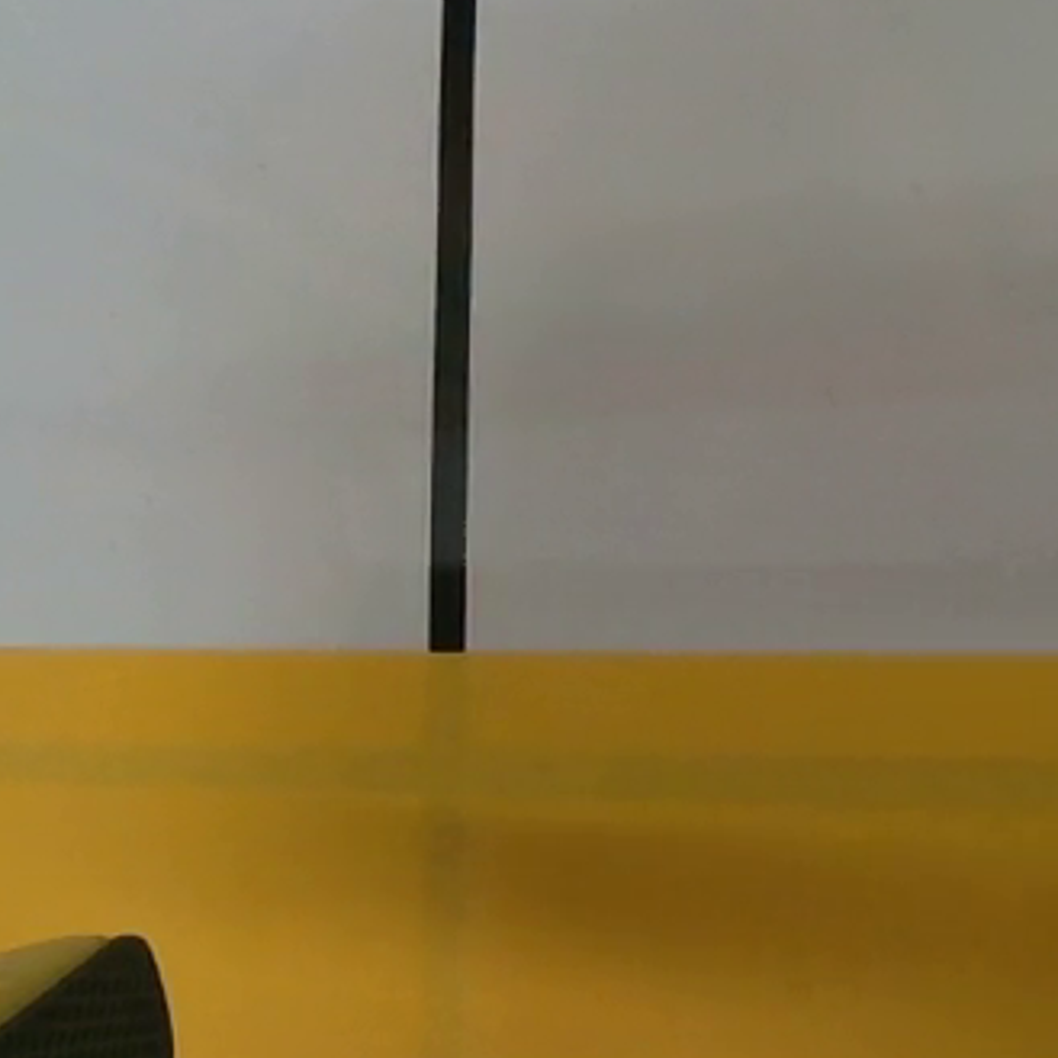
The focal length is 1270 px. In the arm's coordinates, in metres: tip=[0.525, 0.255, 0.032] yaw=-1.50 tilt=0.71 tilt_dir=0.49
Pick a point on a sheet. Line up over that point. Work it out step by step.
Sheet: at (651, 963)
Spot straight below the gripper: (800, 964)
Error right in the image ≈ -0.014 m
Error up in the image ≈ 0.000 m
Image right, in the arm's axes = (cos(yaw), sin(yaw)) = (cos(-1.50), sin(-1.50)) = (0.071, -0.997)
Image up, in the arm's axes = (-sin(yaw), cos(yaw)) = (0.997, 0.071)
Move = error right · image right + error up · image up = -0.014 · (0.071, -0.997) + 0.000 · (0.997, 0.071) = (-0.001, 0.014) m
Goal = tip + move = (0.525, 0.255) + (-0.001, 0.014) = (0.524, 0.269) m
Distance to move = √((-0.001)² + 0.014²) = 0.014 m
Lined up to begin with (within 0.02 m)? 0.014 < 0.02, so yes
